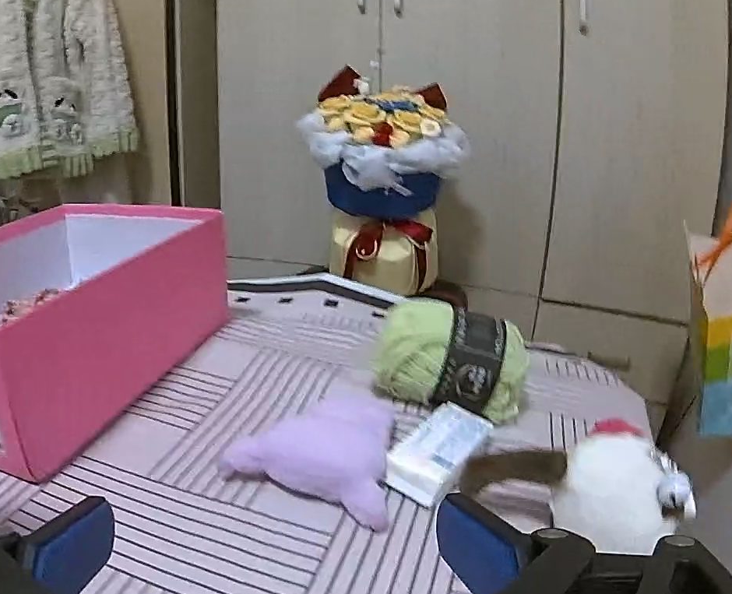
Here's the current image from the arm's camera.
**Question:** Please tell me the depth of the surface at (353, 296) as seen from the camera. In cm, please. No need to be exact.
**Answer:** 67 cm

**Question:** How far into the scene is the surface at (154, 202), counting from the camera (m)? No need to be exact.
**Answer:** 1.43 m

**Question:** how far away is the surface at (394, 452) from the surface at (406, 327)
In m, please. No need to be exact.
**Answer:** 0.10 m

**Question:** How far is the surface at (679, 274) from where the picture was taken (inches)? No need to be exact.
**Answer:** 43 in

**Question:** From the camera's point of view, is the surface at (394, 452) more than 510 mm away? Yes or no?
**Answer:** No

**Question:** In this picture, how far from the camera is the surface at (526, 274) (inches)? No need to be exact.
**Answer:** 46 in

